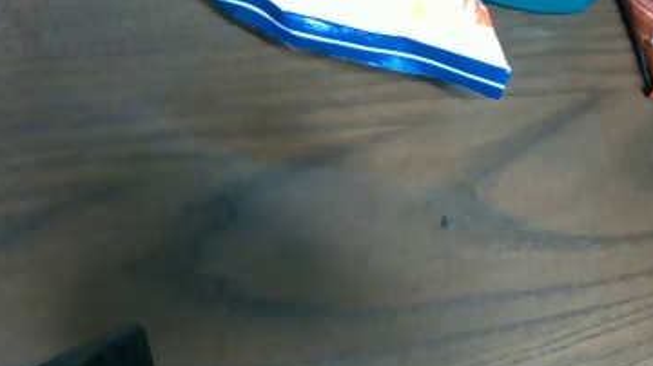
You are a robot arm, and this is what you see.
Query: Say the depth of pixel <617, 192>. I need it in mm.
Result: I'd say 250 millimeters.
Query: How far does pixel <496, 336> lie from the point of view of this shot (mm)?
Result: 222 millimeters.
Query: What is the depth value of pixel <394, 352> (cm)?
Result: 21.6 centimeters from the camera.
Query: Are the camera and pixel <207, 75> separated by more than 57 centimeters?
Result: No
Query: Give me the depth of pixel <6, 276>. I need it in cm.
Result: I'd estimate 21.0 centimeters.
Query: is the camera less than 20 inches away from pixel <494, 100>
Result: Yes
